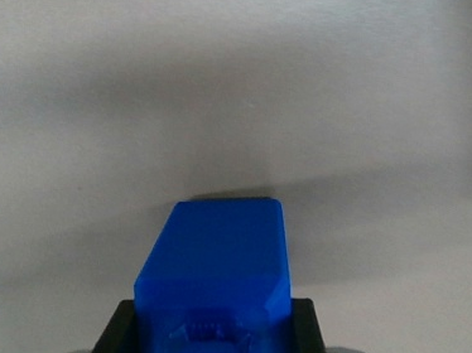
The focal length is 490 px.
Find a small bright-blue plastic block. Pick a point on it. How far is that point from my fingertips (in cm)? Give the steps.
Where the fingertips would meet: at (219, 311), depth ≈ 15.5 cm
Small bright-blue plastic block: at (212, 285), depth ≈ 13.9 cm
Forward = object depth - fingertip depth = 13.9 - 15.5 = -1.6 cm
Right of the fingertips ≈ -0.1 cm
Down from the fingertips ≈ -1.3 cm
Total distance = √(forward² + right² + down²) = √((-1.6)² + (-0.1)² + (-1.3)²) = 2.1 cm
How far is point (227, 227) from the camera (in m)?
0.180
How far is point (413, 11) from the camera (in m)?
0.196
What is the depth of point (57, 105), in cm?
20.6
